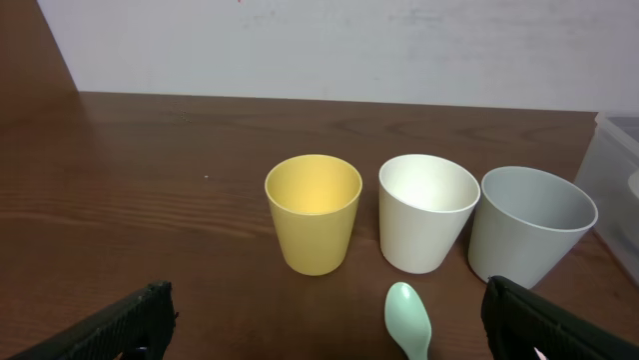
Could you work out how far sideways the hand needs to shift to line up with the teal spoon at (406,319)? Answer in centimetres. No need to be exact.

Just about 6 centimetres to the right.

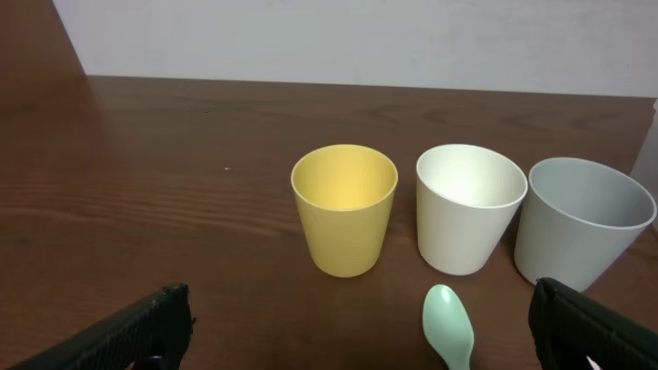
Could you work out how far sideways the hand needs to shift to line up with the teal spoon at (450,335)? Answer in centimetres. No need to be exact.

Just about 6 centimetres to the right.

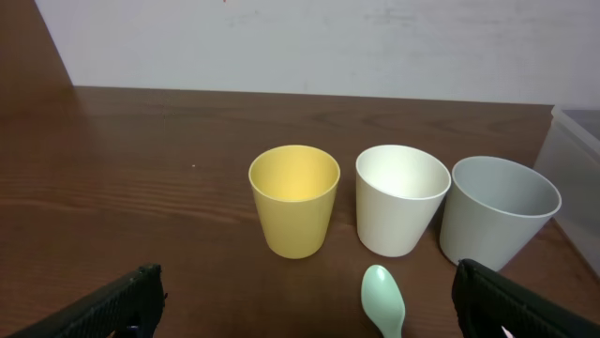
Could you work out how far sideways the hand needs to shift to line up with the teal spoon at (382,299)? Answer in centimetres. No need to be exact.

Just about 6 centimetres to the right.

